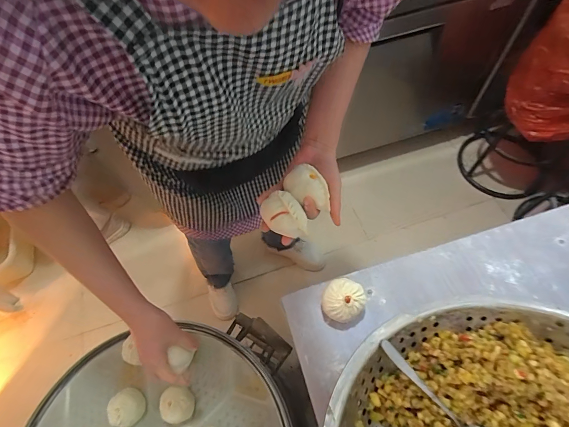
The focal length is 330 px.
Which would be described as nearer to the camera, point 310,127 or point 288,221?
point 288,221

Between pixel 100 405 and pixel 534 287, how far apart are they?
860 millimetres

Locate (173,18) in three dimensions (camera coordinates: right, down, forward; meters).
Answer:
(-0.080, -0.142, 0.240)

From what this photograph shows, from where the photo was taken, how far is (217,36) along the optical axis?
10.19 inches

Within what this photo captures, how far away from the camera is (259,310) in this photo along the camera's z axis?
1561 millimetres

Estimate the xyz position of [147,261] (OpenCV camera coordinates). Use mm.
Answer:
(-570, 199, 1382)

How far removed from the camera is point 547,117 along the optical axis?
112.7 cm

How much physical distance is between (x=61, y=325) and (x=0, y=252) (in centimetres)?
57.8

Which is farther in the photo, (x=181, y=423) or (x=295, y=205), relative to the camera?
(x=181, y=423)

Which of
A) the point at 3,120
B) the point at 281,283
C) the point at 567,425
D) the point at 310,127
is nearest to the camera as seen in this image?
the point at 3,120

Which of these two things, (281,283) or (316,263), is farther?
(281,283)

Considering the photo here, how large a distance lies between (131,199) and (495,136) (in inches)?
63.43

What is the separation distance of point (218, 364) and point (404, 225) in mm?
1046

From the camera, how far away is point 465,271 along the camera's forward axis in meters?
0.550

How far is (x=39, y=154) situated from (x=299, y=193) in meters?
0.310

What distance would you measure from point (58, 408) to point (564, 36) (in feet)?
5.445

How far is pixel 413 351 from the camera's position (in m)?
0.424

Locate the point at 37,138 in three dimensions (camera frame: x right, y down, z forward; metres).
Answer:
(-0.213, -0.065, 0.286)

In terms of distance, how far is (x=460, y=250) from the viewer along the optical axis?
56.7 centimetres

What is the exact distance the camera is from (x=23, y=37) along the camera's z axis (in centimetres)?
20.2

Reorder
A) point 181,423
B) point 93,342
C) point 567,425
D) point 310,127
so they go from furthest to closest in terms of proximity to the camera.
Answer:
point 93,342 > point 181,423 > point 310,127 > point 567,425

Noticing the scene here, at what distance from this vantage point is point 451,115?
4.854 feet

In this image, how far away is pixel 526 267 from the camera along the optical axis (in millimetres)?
549
